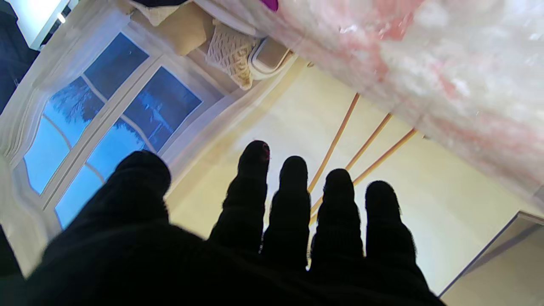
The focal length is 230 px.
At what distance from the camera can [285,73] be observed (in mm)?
713

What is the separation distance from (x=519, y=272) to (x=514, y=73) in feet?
1.424

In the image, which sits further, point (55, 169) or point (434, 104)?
point (55, 169)

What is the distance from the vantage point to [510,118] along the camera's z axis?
25.5 cm

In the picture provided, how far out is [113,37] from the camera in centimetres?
75.9

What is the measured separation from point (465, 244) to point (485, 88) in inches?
14.78

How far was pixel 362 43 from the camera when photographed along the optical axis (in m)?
0.345

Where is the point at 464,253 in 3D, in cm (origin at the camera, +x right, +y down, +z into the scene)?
(38.5, 21.0, 46.3)

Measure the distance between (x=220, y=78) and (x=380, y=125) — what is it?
1.638 ft

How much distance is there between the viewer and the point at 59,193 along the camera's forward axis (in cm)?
65.5

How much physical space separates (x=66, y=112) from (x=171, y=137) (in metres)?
0.334

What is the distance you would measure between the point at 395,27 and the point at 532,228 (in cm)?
46.1

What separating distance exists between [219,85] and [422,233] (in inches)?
26.63

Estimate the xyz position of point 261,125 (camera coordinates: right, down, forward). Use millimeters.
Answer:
(-39, -75, 701)

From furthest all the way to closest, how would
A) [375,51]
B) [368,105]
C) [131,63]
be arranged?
[131,63] > [368,105] > [375,51]

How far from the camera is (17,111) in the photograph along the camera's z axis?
68.4 cm

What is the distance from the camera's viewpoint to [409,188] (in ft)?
1.721

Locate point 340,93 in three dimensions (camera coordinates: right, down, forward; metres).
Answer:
(0.181, -0.153, 0.635)

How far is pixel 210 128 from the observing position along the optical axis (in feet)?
2.348

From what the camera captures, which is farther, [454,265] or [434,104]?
[454,265]

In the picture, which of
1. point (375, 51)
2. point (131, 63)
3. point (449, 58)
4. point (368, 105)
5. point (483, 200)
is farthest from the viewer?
point (131, 63)

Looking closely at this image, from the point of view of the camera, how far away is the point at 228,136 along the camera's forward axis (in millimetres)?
705

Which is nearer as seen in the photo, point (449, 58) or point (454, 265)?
point (449, 58)
